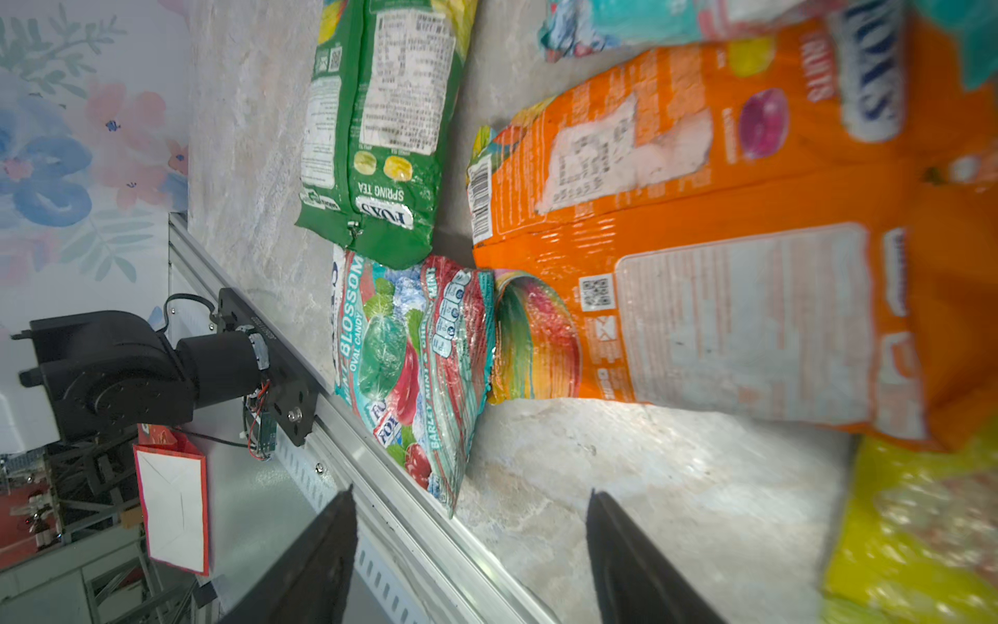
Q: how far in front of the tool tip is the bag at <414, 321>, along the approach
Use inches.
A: 4.2 in
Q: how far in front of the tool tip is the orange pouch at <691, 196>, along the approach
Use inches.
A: 1.9 in
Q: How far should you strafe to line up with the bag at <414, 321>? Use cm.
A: left by 3.0 cm
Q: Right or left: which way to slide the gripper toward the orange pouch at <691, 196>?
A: right
